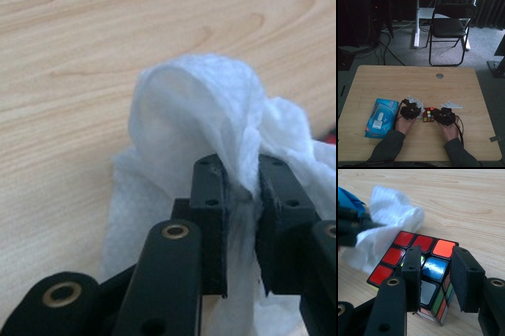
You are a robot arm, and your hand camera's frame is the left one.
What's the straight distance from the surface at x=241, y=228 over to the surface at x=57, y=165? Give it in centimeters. 9.7 centimeters
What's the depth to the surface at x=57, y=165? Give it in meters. 0.149 meters
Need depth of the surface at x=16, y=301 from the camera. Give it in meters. 0.122 meters
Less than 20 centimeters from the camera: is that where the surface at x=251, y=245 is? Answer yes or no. yes
